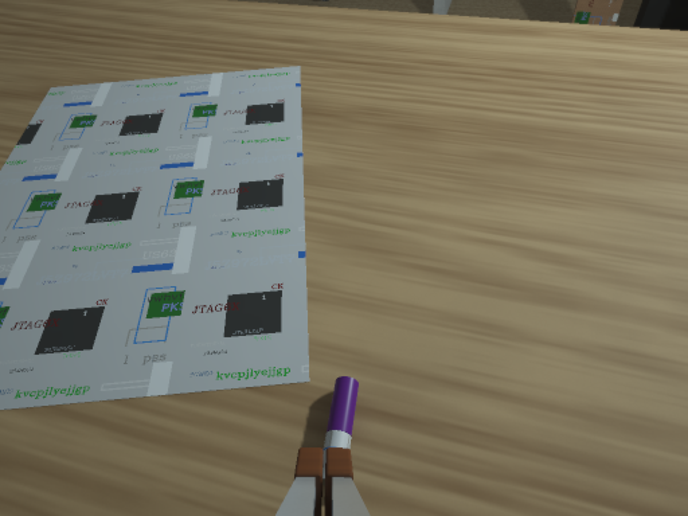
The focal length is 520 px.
> Relative to the TCP, is the sheet of paper at pixel (155, 241) off to the right?
no
> How much lateral travel brings the tool tip in line with the battery at pixel (340, 415)? Answer in a sentence.
Compared with the fingertips, the battery at pixel (340, 415) sits off to the side by 0.6 centimeters right.
> In the wrist camera image, what side-to-side and up-down translation aligns the tool tip with the surface at (53, 264)? Answer in a sentence.
To face the surface at (53, 264) head-on, the hand should translate 15.6 centimeters left and 6.4 centimeters up.
> What distance lies between the surface at (515, 430) and the tips of the gripper? Tell me briefly.
Distance from the fingertips to the surface at (515, 430): 9.6 centimeters.
> Across and up/down, how far is the surface at (171, 358) from where the TCP is pointing? Answer in a sentence.
The gripper is lined up with the surface at (171, 358) once it moves 7.4 centimeters left and 1.9 centimeters up.
